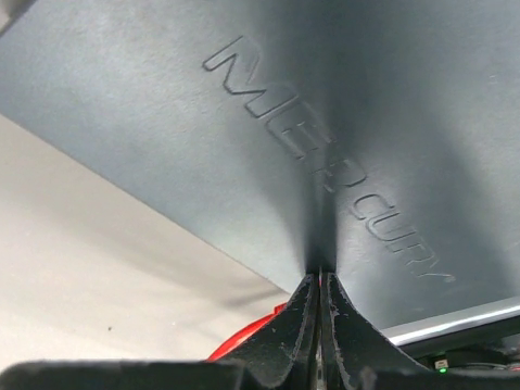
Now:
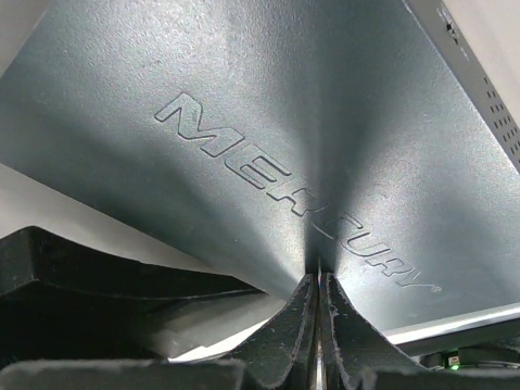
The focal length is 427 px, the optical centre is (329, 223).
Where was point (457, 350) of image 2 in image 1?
[444, 353]
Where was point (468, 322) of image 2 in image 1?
[456, 323]
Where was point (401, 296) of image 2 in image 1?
[413, 287]
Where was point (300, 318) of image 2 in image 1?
on the gripper
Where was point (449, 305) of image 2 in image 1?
[458, 299]
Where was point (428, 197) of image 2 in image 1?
[466, 173]
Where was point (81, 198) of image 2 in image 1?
[89, 166]
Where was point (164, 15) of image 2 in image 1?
out of view
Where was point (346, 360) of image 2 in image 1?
on the gripper
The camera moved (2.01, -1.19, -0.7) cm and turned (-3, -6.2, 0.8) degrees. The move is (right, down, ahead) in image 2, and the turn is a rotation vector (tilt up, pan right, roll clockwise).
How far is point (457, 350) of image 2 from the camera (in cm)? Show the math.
Same point in image 1: (444, 353)
Lens distortion: small
Corrected for the turn = (444, 353) rotated by (3, 6.2, -0.8) degrees = (495, 331)
Parallax in x = 495 − 457 = 38 px
Pixels from centre = 495 − 329 = 166 px
Depth = (focal length × move right − pixels from centre × move ahead) / parallax = (427 × 2.01 − 166 × (-0.7)) / 38 = (858.27 − (-116.2)) / 38 = 974.47 / 38 = 25.6 cm
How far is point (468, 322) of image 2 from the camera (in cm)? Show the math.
Same point in image 1: (456, 323)
Lens distortion: small
Corrected for the turn = (456, 323) rotated by (3, 6.2, -0.8) degrees = (508, 301)
Parallax in x = 508 − 468 = 40 px
Pixels from centre = 508 − 329 = 179 px
Depth = (focal length × move right − pixels from centre × move ahead) / parallax = (427 × 2.01 − 179 × (-0.7)) / 40 = (858.27 − (-125.3)) / 40 = 983.57 / 40 = 24.6 cm
